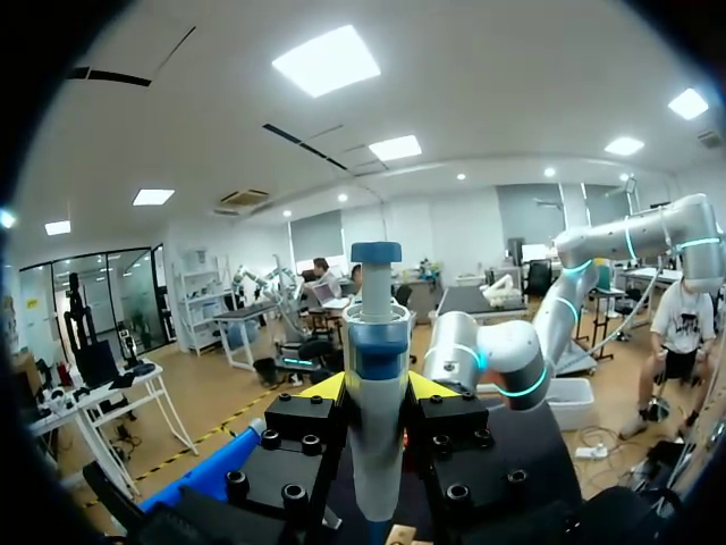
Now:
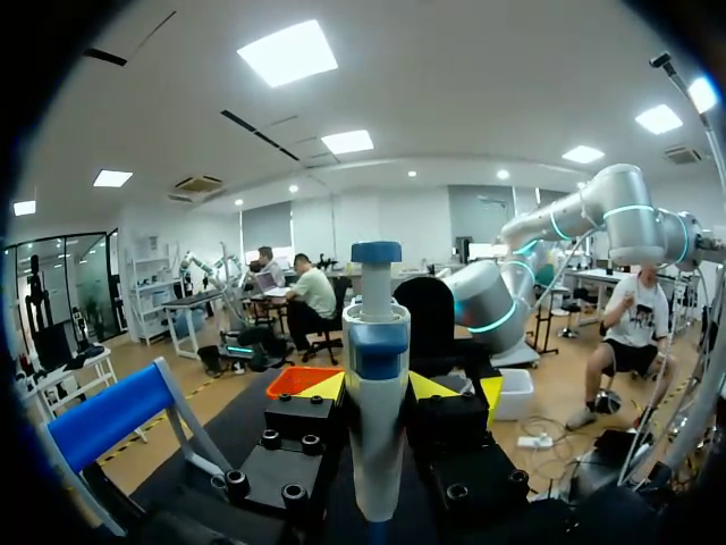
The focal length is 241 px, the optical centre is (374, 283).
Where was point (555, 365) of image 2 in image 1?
[611, 371]
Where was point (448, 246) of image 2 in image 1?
[501, 249]
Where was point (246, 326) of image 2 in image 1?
[304, 338]
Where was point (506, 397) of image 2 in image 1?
[568, 408]
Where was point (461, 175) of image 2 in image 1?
[508, 175]
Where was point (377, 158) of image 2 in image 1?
[425, 162]
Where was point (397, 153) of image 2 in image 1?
[445, 157]
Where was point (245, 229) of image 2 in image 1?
[295, 240]
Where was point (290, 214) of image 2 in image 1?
[341, 222]
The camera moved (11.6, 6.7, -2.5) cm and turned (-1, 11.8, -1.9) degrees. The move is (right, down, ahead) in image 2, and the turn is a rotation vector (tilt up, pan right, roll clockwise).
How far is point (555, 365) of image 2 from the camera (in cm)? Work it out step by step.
Same point in image 1: (611, 371)
Lens distortion: too large to triangulate
Estimated depth ≈ 179.7 cm
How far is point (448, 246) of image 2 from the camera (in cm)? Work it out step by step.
Same point in image 1: (501, 249)
Lens distortion: too large to triangulate
Estimated depth ≈ 522.2 cm
